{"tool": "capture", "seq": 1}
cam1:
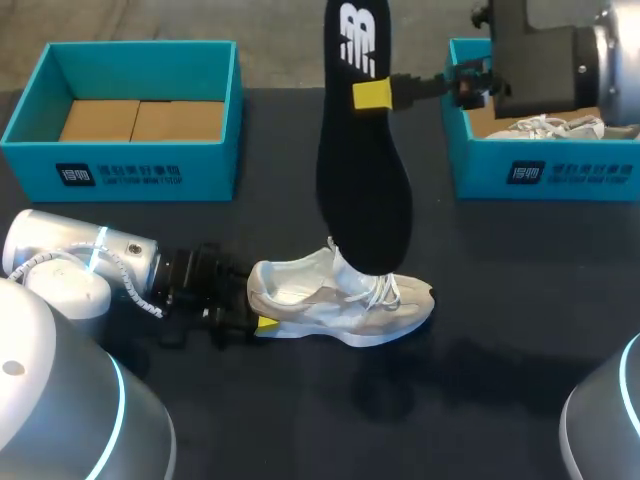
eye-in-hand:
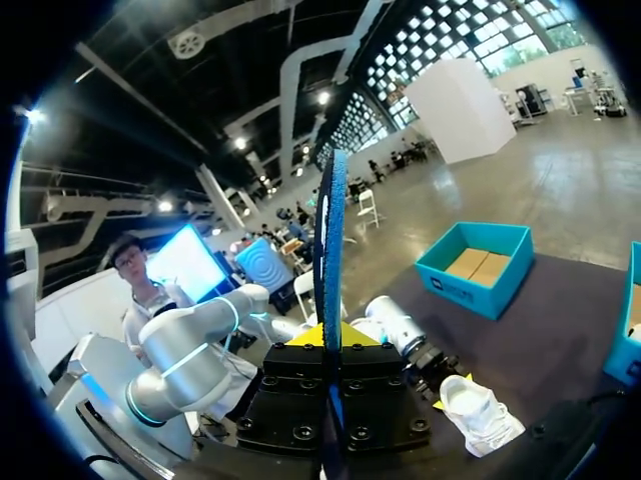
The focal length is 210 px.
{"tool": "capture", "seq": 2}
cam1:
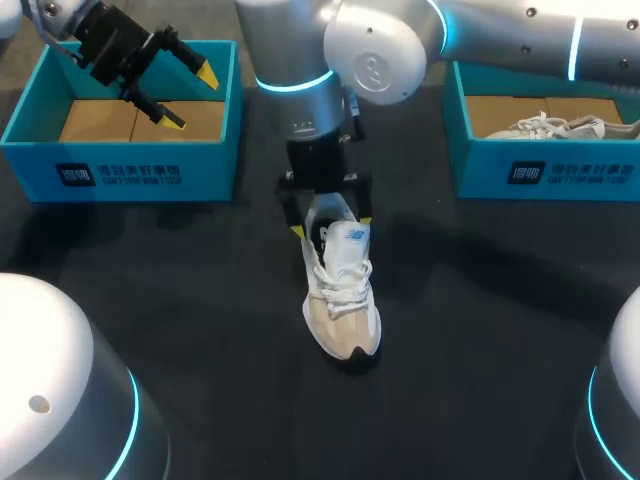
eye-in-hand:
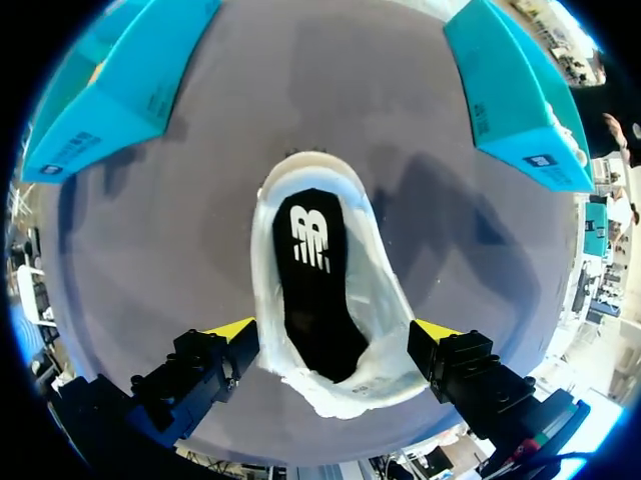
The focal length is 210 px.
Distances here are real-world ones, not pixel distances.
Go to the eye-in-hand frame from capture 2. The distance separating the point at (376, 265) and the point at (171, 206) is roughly 0.7 ft.
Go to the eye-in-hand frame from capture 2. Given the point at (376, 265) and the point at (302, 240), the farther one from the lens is the point at (302, 240).
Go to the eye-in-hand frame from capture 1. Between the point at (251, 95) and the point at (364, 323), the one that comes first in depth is the point at (364, 323).
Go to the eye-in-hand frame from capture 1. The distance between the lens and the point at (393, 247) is 10.7 ft.
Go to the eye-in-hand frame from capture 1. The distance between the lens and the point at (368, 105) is 21.4 ft.
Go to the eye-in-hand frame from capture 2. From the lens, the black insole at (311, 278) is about 0.6 ft away.
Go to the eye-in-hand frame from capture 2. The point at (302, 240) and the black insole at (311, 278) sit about 0.1 ft from each other.
